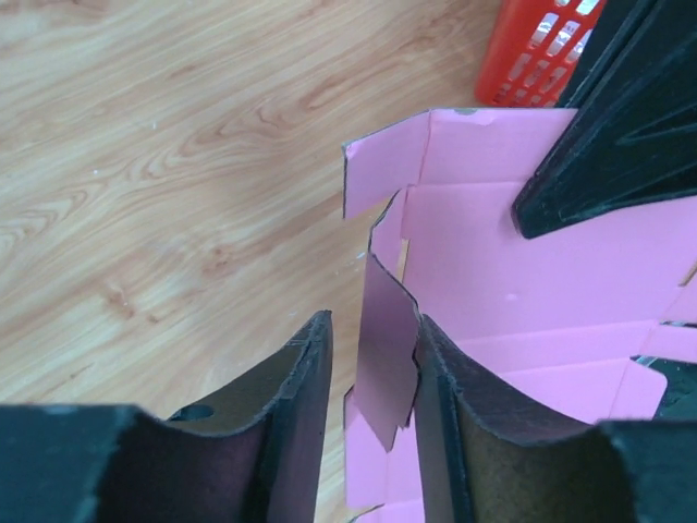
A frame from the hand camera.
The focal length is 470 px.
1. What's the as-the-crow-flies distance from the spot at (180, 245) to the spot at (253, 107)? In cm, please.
about 14.3 cm
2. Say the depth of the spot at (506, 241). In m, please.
about 0.150 m
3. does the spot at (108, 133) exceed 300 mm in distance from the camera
yes
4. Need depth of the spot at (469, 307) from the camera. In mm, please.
about 168 mm
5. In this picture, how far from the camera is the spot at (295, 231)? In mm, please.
about 427 mm
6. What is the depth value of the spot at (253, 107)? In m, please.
about 0.441 m
